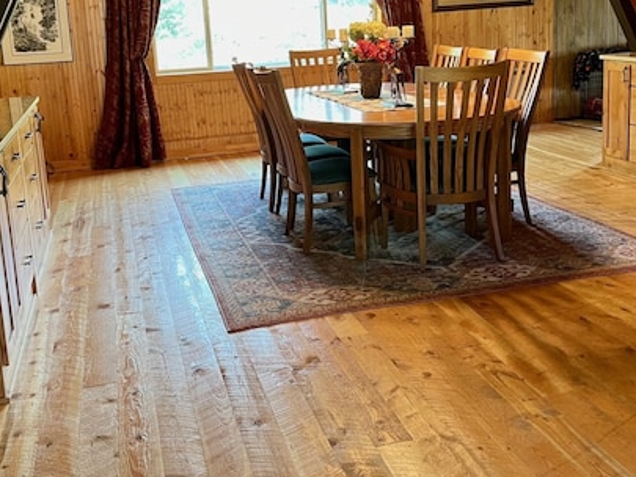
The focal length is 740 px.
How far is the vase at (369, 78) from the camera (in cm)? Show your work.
Endpoints: (369, 61), (374, 99)
Actual size ~ 24.2 cm
Size in the image = sqrt((374 - 369)**2 + (99 - 61)**2) = 38 px
Depth = focal length * actual size / size in the image = 740 * 24.2 / 38 = 471.3 cm
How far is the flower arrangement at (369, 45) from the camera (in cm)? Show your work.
Endpoints: (346, 43), (399, 43)
Actual size ~ 33.2 cm
Size in the image = 399 - 346 = 53 px
Depth = focal length * actual size / size in the image = 740 * 33.2 / 53 = 463.5 cm
